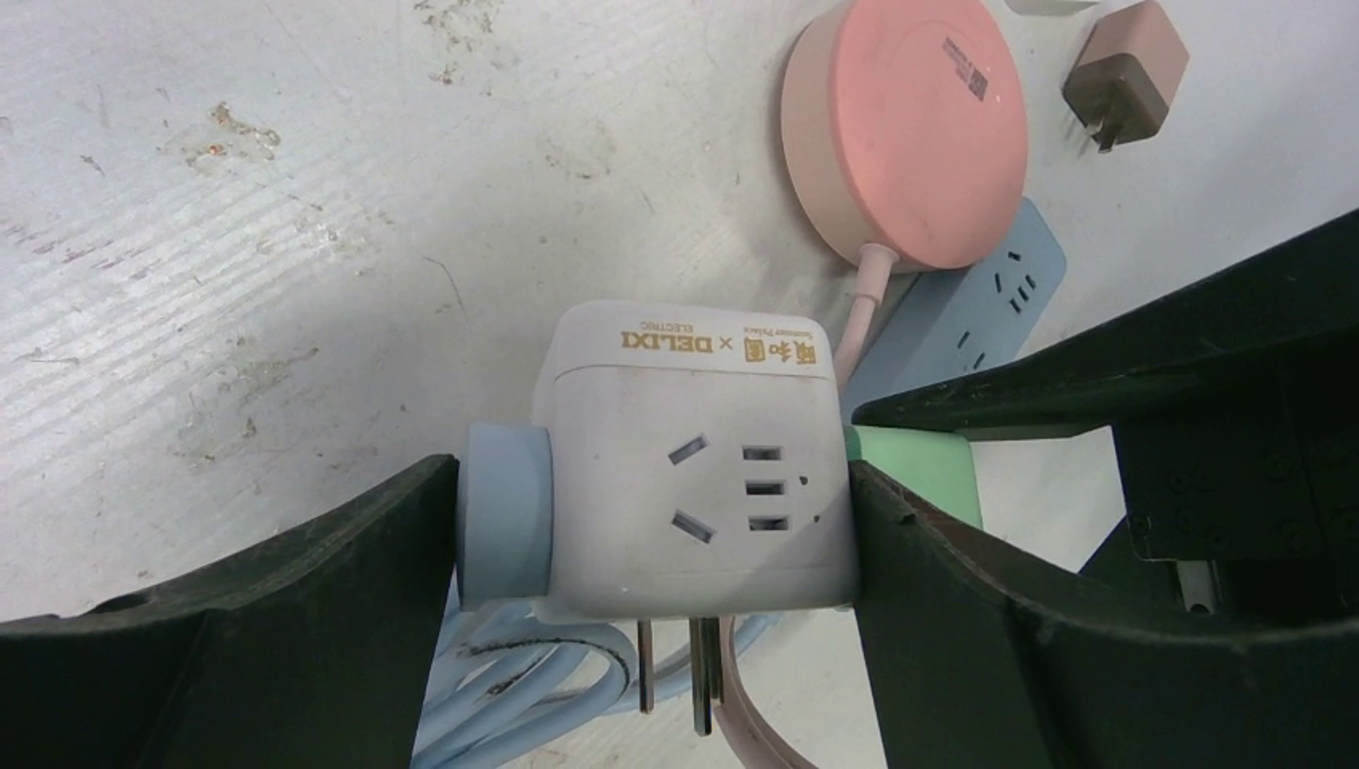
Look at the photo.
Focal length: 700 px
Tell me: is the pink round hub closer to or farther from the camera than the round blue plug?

Farther.

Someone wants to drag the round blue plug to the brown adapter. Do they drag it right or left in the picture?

Right.

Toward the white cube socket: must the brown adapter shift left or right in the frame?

Left.

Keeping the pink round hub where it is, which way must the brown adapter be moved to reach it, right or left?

Left.

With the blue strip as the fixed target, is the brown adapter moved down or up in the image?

Down.

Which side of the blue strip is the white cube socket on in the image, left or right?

Left.

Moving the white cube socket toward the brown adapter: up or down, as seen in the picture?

Up.

